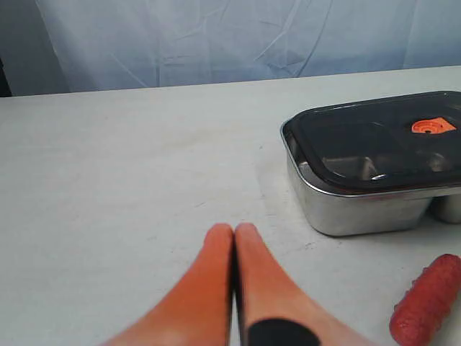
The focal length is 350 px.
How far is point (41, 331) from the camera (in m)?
0.281
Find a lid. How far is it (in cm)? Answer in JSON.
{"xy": [383, 144], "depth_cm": 33.4}
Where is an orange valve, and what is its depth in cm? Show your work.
Position in the image: (437, 125)
Edge pixels: (411, 130), (450, 123)
Apparent size = sqrt((450 - 411)^2 + (130 - 123)^2) = 40 px
Actual size: about 3.7 cm
Depth = focal length * actual size / apparent size = 350 * 3.7 / 40 = 32.4 cm
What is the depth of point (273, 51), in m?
0.727
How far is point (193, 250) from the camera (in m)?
0.340
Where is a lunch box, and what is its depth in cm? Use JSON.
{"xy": [372, 162], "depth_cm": 31.5}
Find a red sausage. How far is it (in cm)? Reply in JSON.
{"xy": [420, 313], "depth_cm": 24.8}
